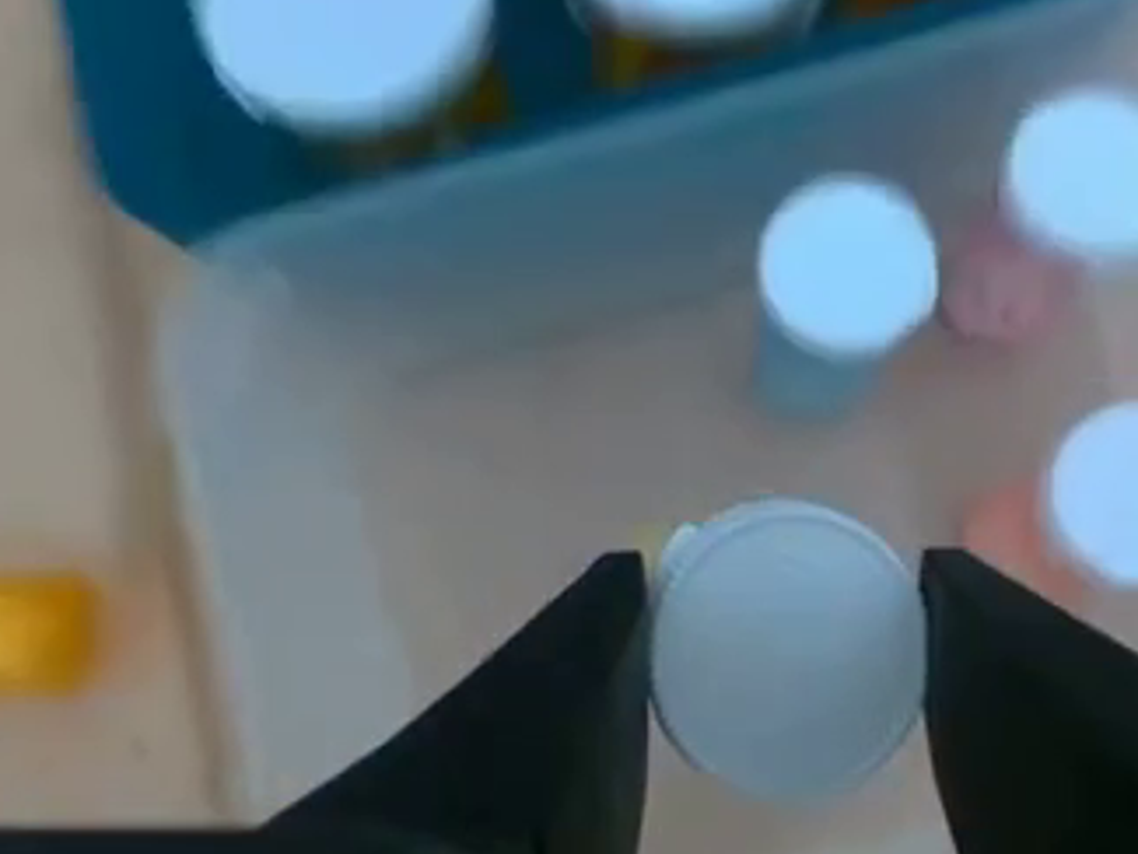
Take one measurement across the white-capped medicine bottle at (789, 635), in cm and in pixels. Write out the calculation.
True size: about 2.7 cm
Endpoints: (789, 502), (789, 803)
Size in pixels = 803 - 502 = 301 px
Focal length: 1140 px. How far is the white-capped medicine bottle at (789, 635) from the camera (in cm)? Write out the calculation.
Distance = focal length * true size / size in pixels = 1140 * 2.7 / 301 = 10.2 cm
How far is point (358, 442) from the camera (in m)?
0.225
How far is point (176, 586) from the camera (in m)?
0.220
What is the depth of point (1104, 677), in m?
0.077
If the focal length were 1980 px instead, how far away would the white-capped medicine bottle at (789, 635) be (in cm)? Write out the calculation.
Distance = focal length * true size / size in pixels = 1980 * 2.7 / 301 = 17.8 cm
